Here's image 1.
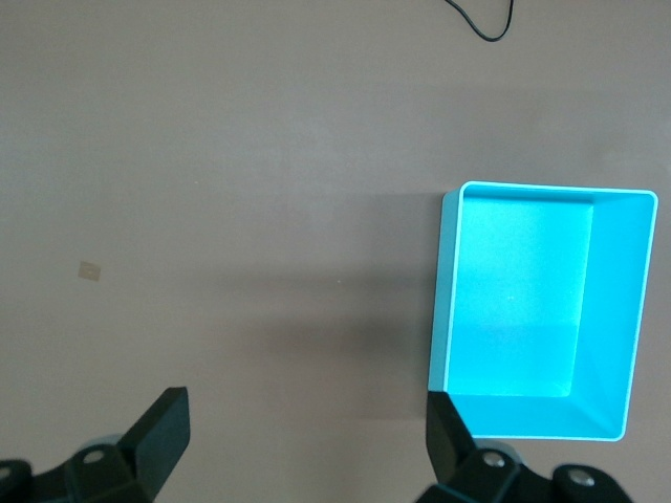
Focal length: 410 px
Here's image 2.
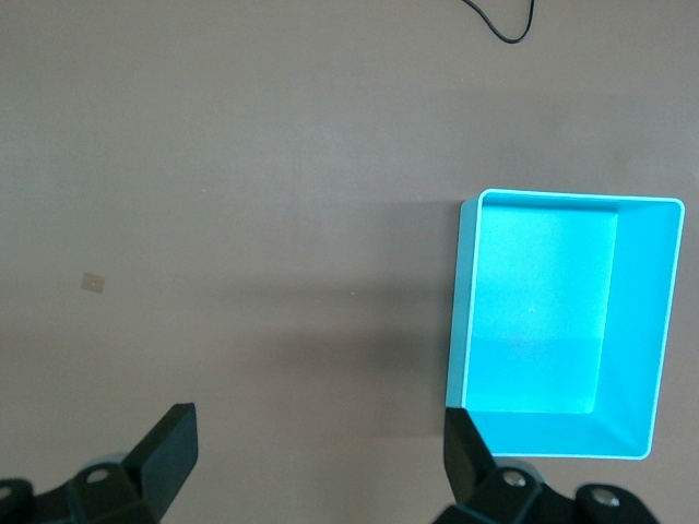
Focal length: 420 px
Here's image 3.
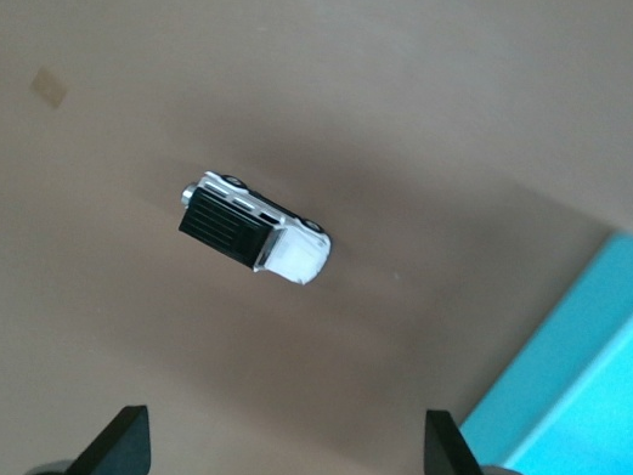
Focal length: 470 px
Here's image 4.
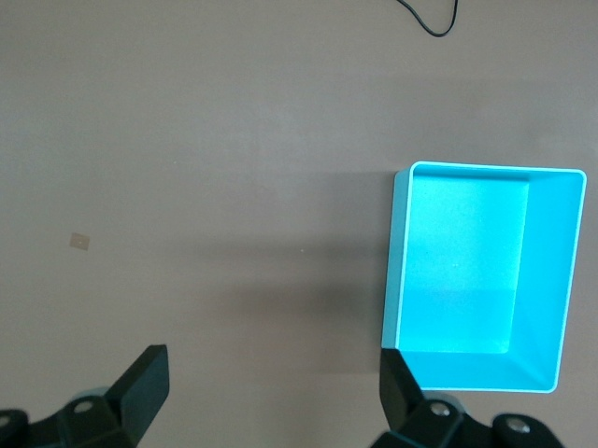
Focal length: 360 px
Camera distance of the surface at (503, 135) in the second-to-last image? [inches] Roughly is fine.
That's 15 inches.

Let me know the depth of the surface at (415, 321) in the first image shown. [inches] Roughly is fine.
Estimated at 23 inches.

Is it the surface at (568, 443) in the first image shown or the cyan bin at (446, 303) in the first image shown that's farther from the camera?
I'd go with the surface at (568, 443) in the first image shown.

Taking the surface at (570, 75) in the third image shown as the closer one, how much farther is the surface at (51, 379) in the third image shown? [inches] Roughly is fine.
5 inches behind.

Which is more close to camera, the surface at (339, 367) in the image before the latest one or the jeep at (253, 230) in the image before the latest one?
The jeep at (253, 230) in the image before the latest one is in front.

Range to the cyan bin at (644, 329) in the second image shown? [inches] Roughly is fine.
20 inches.

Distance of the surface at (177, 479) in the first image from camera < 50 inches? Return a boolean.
True

